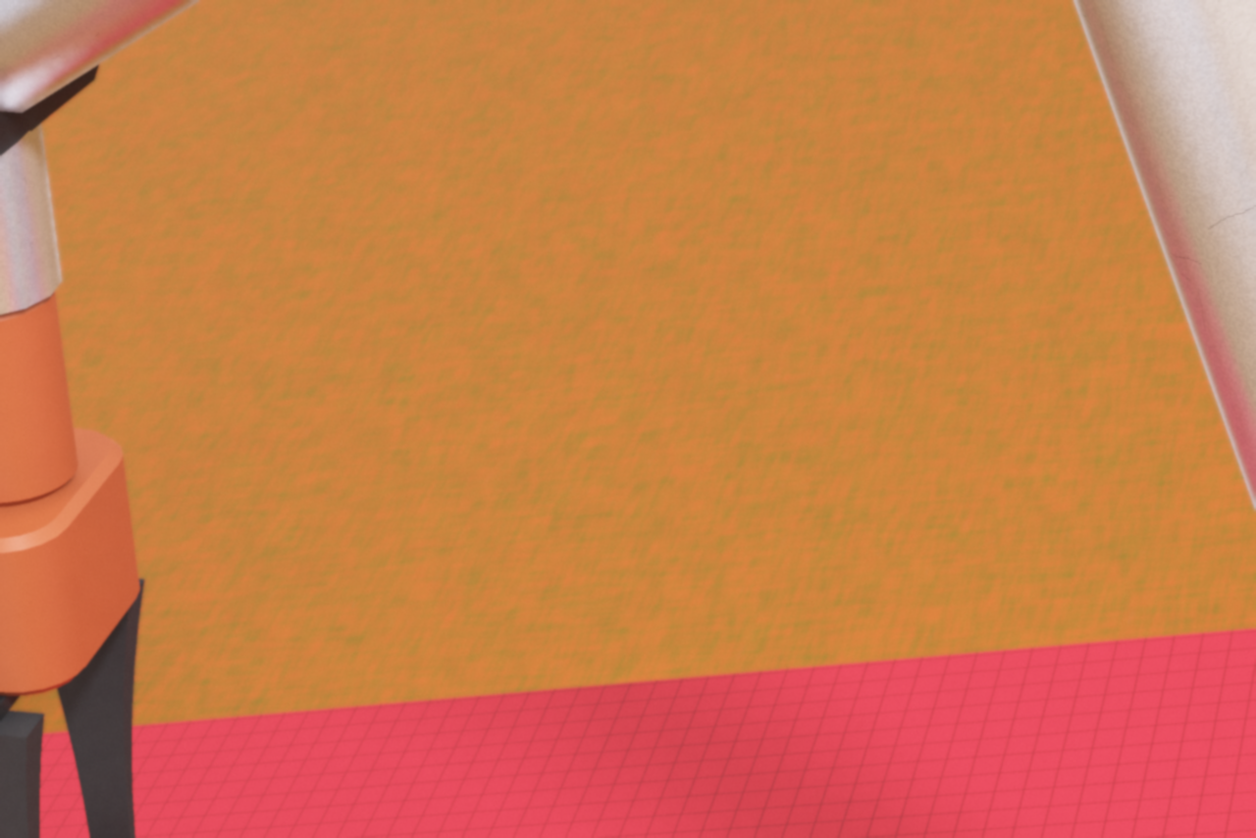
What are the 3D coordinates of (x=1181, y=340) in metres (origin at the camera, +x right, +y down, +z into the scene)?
(0.479, -0.067, 3.018)

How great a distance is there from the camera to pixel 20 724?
1.036m

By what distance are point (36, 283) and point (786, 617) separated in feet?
6.029

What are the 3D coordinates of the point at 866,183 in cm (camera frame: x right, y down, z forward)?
(23.7, -23.3, 346.5)

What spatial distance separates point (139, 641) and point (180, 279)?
0.748m

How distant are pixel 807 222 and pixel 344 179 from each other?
2.119ft

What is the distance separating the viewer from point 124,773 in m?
1.133

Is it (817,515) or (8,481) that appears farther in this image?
(817,515)

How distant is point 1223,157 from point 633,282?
270.2 cm

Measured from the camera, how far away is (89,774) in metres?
1.136

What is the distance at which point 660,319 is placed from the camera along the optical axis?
3.333 m

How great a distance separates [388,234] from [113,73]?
0.799 metres

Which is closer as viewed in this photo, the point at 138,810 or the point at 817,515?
the point at 138,810

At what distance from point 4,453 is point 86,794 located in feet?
0.532

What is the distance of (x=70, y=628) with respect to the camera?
103.6 cm

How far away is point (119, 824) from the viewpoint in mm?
1142

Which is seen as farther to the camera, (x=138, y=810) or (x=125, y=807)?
(x=138, y=810)

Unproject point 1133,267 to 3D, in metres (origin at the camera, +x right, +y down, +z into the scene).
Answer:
(0.457, -0.137, 3.159)

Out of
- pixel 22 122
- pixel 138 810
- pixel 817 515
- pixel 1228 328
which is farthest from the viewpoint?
pixel 817 515

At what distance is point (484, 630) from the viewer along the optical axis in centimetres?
292.4

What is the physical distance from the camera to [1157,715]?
4.143 feet

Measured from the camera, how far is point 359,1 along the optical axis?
4319 millimetres

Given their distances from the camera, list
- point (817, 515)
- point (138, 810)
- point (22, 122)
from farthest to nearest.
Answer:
1. point (817, 515)
2. point (138, 810)
3. point (22, 122)
